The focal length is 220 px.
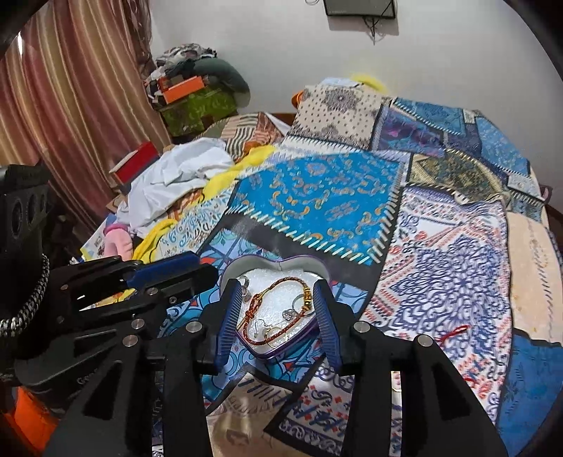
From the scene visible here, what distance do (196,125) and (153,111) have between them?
45.2 cm

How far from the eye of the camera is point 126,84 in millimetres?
1090

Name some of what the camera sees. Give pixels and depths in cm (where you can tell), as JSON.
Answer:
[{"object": "heart tin", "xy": [246, 262], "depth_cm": 21.1}, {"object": "bed", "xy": [457, 246], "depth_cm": 16.1}, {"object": "patchwork bedspread", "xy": [439, 246], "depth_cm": 18.0}, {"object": "braided bracelet", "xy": [277, 309]}]

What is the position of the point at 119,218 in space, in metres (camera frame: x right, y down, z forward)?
(-0.581, -0.054, 0.667)

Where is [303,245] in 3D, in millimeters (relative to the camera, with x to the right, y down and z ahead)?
(34, 15, 247)

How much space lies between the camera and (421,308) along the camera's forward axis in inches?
5.12

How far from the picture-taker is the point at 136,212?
631mm

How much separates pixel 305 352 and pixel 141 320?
13.5cm

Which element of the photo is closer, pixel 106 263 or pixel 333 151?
pixel 106 263

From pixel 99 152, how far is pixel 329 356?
5.982 feet

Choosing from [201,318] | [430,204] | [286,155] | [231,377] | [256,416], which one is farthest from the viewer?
[286,155]

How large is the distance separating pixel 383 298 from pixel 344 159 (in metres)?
0.256

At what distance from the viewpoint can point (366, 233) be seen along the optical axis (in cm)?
23.4

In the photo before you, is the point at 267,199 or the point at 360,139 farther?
the point at 360,139

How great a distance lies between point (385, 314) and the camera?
5.77 inches

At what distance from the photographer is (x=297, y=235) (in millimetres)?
256

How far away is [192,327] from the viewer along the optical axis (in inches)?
3.03

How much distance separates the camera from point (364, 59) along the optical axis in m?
0.903
